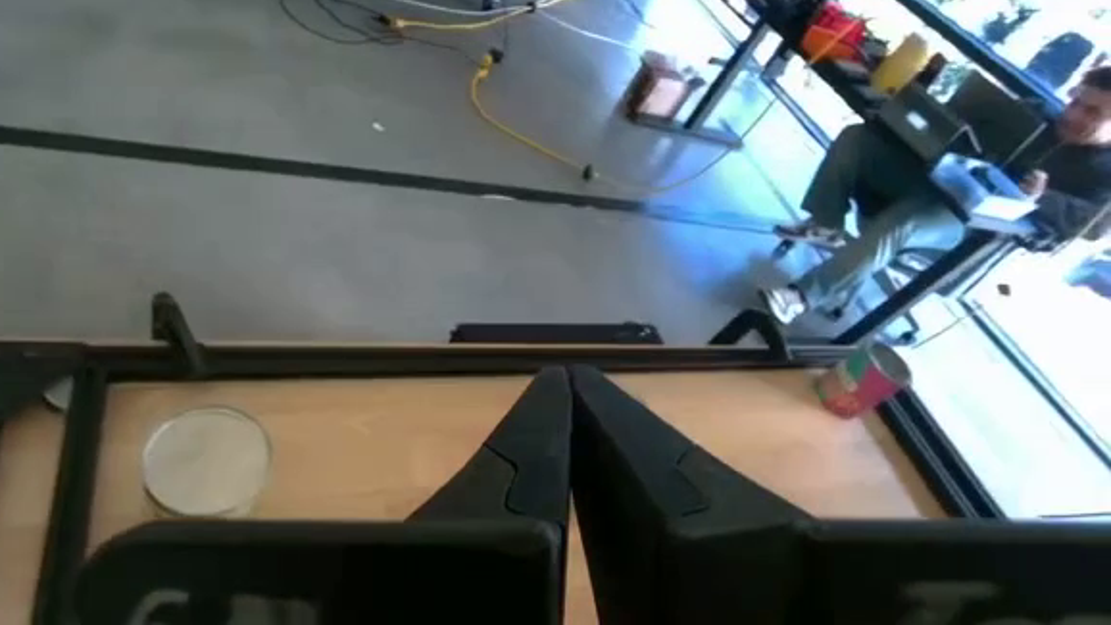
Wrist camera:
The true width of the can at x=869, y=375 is 2.5 inches.
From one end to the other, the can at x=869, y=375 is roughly 4.0 inches.
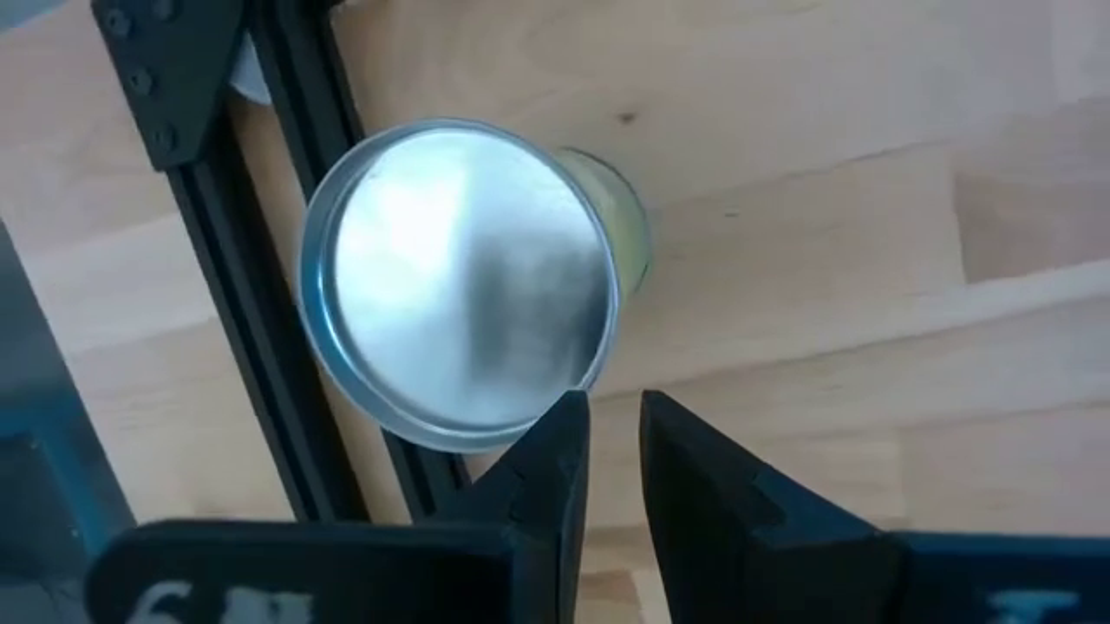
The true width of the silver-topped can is 2.7 inches.
